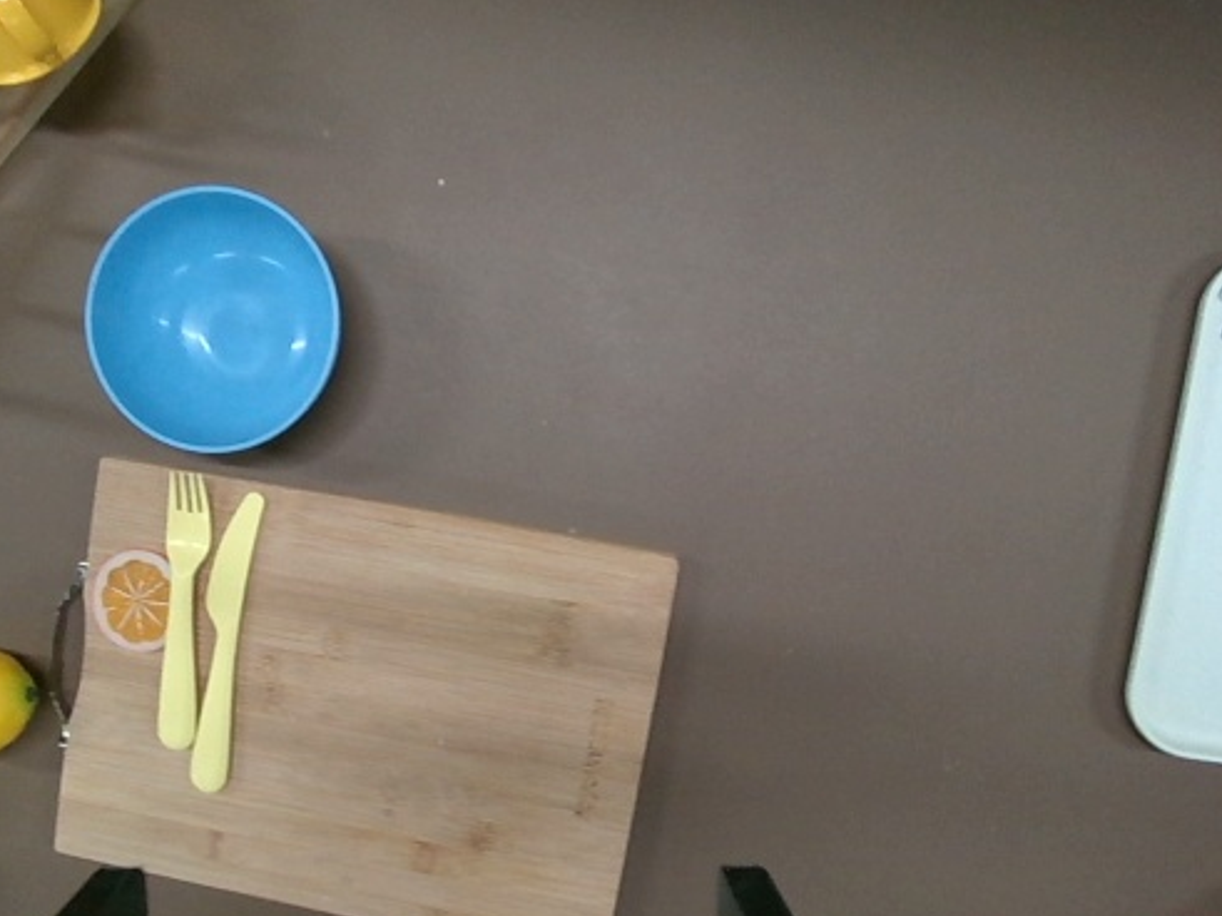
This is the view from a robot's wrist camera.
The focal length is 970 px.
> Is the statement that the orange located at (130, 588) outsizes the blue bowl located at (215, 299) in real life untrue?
Yes
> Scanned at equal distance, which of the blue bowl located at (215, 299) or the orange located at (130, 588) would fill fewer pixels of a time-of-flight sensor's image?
The orange
